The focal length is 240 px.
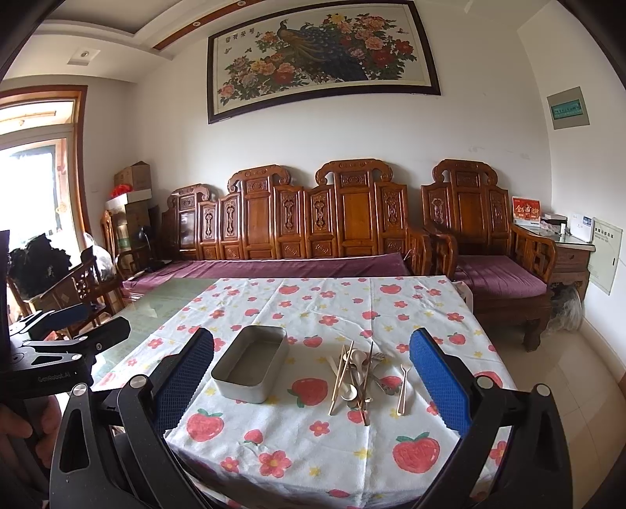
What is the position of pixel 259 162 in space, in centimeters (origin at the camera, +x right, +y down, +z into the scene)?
(-39.3, -76.2, 166.3)

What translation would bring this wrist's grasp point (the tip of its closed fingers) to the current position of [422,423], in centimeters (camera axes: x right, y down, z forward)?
(19.3, 24.2, 19.4)

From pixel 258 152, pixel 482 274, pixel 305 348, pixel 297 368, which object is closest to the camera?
pixel 297 368

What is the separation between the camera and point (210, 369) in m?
0.512

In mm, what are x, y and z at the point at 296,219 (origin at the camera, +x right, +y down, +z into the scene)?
(-106, -311, 1642)

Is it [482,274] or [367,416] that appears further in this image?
[482,274]

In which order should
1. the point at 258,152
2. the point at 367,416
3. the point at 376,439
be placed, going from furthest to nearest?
the point at 258,152, the point at 367,416, the point at 376,439

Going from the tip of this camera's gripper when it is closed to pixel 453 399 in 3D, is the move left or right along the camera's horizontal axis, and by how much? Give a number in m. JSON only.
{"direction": "right", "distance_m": 0.052}

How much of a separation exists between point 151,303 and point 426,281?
1.150 meters

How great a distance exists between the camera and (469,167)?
128.9cm

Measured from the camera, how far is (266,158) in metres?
1.644

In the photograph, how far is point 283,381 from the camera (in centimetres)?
47.1

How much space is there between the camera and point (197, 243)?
1865mm

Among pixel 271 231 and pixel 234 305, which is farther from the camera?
pixel 271 231

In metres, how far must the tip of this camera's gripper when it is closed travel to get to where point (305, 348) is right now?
0.481

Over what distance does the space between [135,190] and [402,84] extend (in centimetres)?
240.4

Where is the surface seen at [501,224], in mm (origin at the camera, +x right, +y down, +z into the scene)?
(1314, -275, 1274)

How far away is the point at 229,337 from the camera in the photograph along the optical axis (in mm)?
642

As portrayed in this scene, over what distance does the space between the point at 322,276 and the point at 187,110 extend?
1888 mm

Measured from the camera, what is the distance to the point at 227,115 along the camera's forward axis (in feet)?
5.148

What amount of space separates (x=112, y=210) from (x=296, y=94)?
190.2 centimetres

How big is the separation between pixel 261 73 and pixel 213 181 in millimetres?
973

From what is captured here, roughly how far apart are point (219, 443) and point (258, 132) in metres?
1.836

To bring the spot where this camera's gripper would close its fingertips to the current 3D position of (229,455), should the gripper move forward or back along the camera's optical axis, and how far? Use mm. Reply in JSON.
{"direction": "forward", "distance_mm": 163}

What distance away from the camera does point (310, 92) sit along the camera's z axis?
4.580ft

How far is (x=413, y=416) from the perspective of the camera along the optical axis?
340 millimetres
